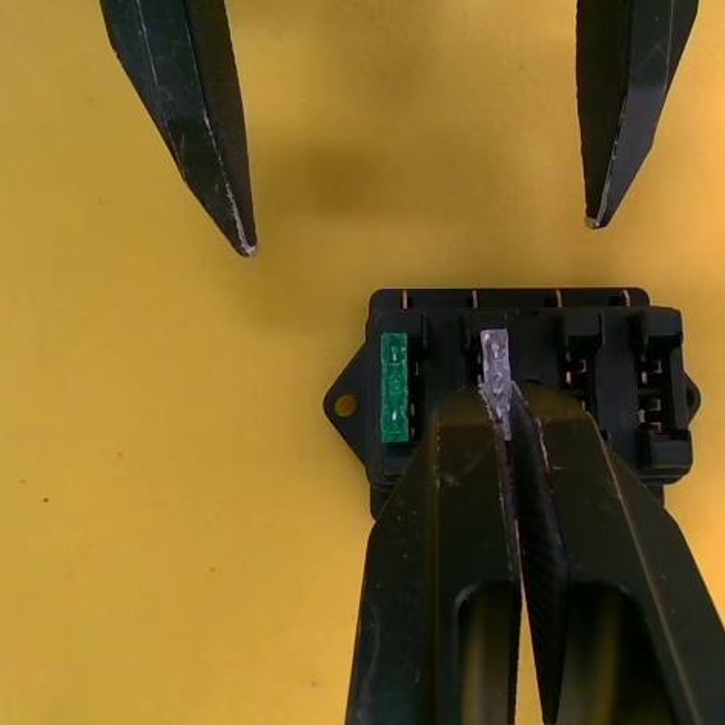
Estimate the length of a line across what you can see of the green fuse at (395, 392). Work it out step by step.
Actual span ≈ 2.0 cm
Opposite edges: (395, 334), (395, 441)
Apparent span = 441 - 334 = 107 px
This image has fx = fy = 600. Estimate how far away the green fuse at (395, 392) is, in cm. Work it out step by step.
Depth = focal length * actual span / apparent span = 600 * 2.0 / 107 = 11.2 cm
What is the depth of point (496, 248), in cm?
14.9
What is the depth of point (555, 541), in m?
0.062
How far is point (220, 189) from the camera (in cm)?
10.7
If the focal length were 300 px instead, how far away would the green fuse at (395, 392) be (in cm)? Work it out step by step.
Depth = focal length * actual span / apparent span = 300 * 2.0 / 107 = 5.6 cm
